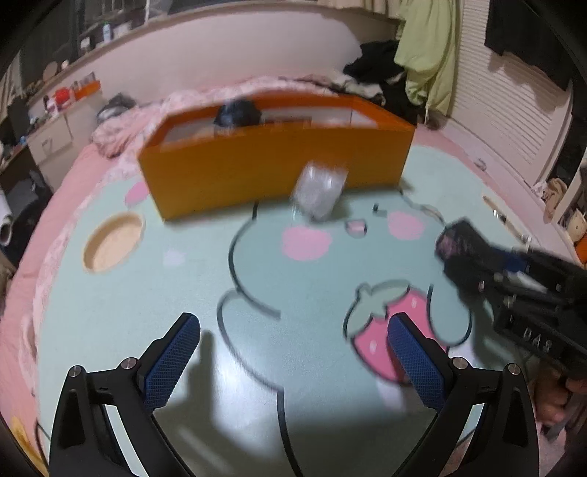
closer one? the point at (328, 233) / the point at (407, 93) point at (328, 233)
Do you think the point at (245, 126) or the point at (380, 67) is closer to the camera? point at (245, 126)
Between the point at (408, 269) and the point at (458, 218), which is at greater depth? point at (458, 218)
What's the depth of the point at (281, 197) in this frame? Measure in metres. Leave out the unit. 0.193
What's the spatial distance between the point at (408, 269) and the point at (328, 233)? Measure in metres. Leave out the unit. 0.067
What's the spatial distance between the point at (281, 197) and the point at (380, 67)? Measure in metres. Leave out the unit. 1.234
